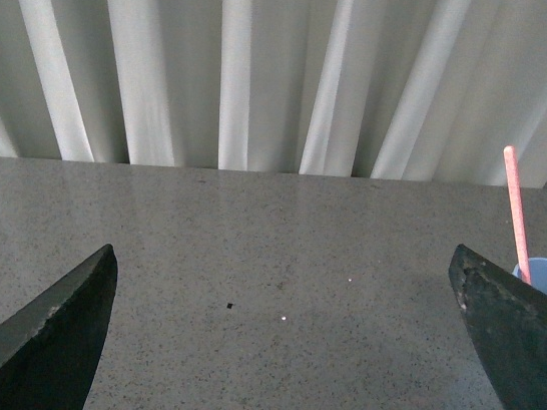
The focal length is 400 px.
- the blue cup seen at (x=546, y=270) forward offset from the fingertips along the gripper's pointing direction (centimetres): 19
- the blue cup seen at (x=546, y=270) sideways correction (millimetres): right 268
